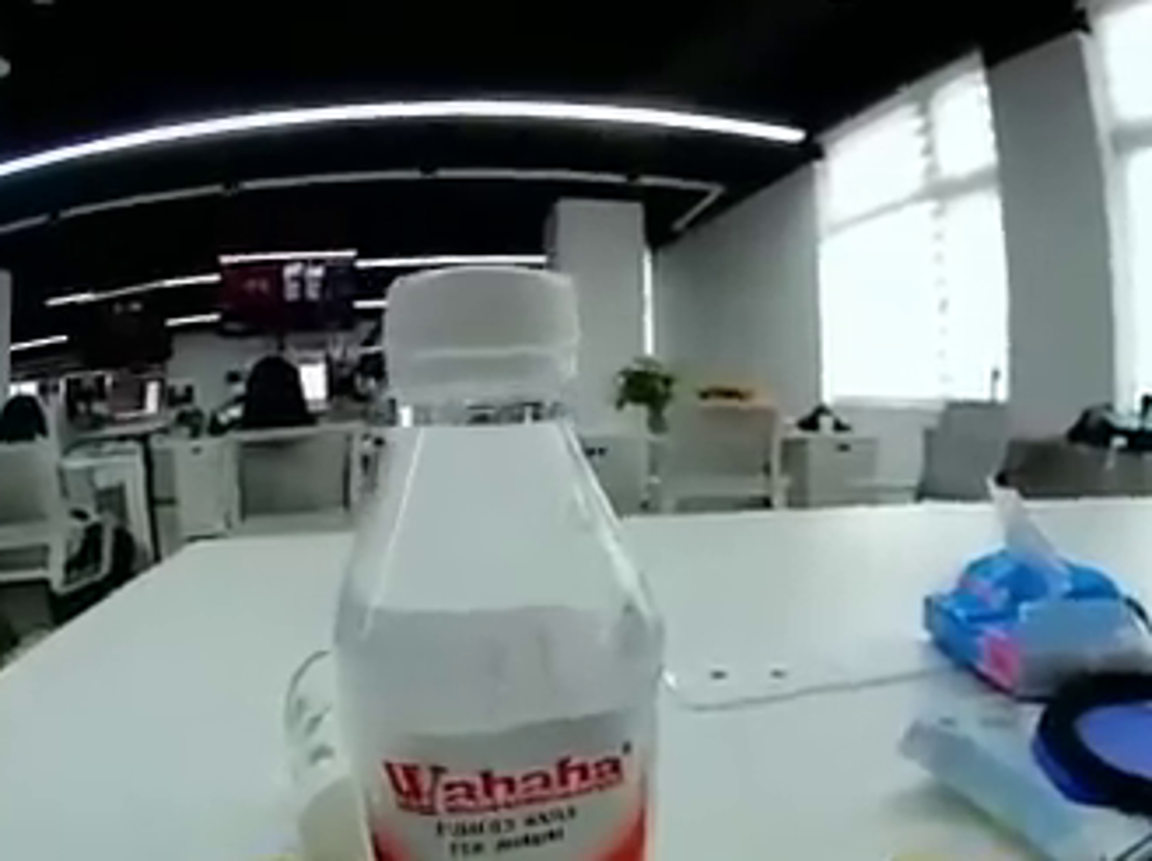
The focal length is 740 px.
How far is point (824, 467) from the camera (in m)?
3.54
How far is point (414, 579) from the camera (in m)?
0.10
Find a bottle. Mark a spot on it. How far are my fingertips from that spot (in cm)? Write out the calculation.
Where the fingertips would meet: at (599, 813), depth ≈ 12.4 cm
Bottle: at (498, 642), depth ≈ 10.4 cm
Forward = object depth - fingertip depth = 10.4 - 12.4 = -2.0 cm
Right of the fingertips ≈ -1.4 cm
Down from the fingertips ≈ -3.4 cm
Total distance = √(forward² + right² + down²) = √((-2.0)² + (-1.4)² + (-3.4)²) = 4.2 cm
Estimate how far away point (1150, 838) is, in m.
0.20
